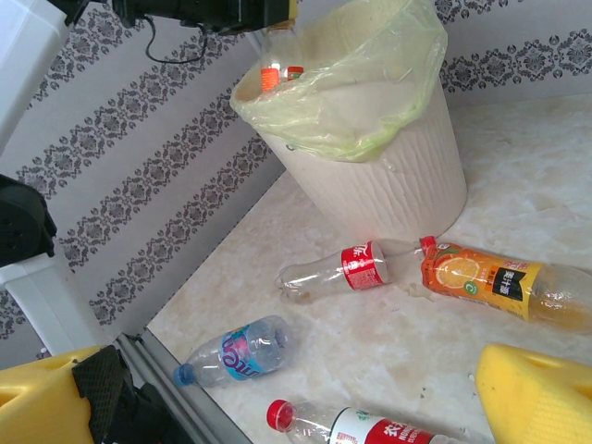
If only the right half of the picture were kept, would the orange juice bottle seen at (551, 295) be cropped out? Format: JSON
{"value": "no"}
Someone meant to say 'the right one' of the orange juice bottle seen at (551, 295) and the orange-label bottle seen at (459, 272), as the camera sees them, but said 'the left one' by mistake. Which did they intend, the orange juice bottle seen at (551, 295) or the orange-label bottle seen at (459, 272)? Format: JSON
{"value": "the orange juice bottle"}
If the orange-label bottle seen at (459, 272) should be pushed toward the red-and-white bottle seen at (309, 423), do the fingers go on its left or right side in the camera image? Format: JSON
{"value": "right"}
